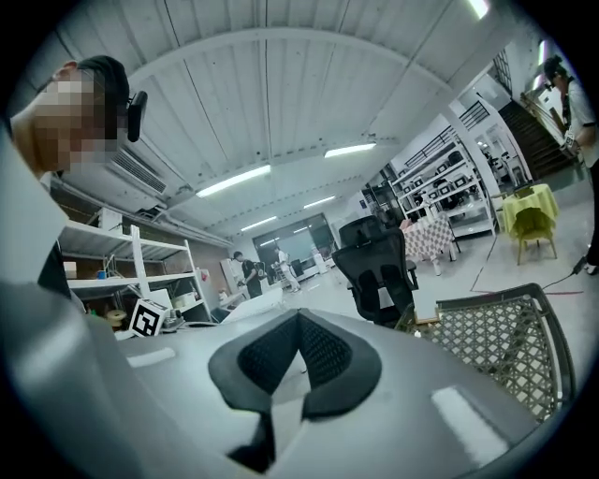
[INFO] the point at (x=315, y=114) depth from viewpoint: 1.693 m.
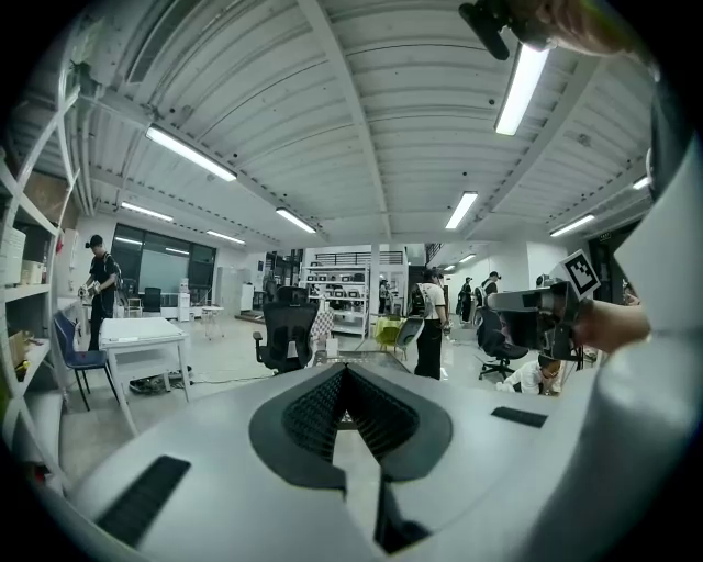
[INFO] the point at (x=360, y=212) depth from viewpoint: 3.350 m.
